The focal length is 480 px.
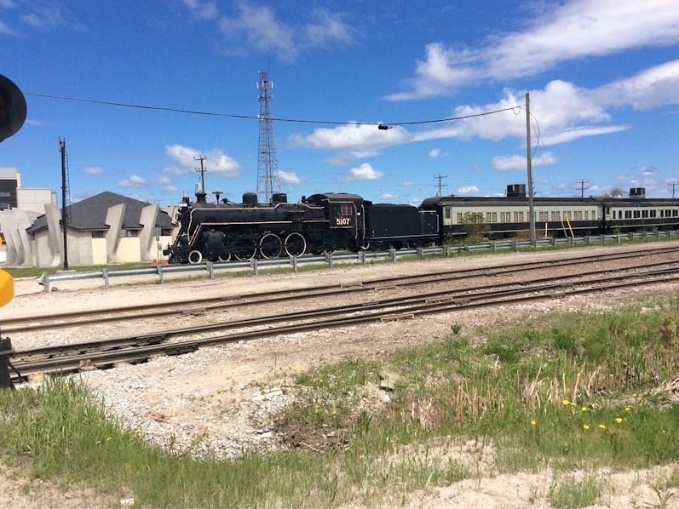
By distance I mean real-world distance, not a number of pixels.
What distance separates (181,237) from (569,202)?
30.0 m

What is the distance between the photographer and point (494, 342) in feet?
28.6

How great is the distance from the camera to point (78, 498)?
3.62 meters

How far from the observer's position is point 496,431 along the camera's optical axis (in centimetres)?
546

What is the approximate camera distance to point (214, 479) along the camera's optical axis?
4.12m

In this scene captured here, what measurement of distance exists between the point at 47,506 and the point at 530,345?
7579 mm

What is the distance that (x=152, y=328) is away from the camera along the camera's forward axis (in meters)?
10.8

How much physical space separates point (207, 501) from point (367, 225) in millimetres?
25858

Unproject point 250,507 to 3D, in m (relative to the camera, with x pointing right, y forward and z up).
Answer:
(-0.68, 3.66, -1.92)

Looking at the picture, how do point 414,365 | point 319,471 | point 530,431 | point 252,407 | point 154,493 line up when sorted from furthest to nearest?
point 414,365
point 252,407
point 530,431
point 319,471
point 154,493

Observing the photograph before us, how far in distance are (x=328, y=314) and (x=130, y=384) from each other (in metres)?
5.26

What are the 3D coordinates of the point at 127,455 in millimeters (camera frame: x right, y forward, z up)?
(-1909, 4354, -1814)

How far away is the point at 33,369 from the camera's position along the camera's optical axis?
7.62 m

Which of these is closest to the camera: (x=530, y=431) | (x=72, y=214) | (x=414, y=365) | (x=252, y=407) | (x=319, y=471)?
(x=319, y=471)

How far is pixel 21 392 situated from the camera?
16.8 ft

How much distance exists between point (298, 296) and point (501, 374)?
766 cm

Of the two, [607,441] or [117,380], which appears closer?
[607,441]

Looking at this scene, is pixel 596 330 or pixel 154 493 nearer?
pixel 154 493

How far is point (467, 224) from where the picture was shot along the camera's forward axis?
3238cm

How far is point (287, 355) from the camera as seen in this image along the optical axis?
334 inches

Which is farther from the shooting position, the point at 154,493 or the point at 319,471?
the point at 319,471

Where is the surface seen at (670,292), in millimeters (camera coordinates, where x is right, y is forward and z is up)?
(9152, 13406, -1051)

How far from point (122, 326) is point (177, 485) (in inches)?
319
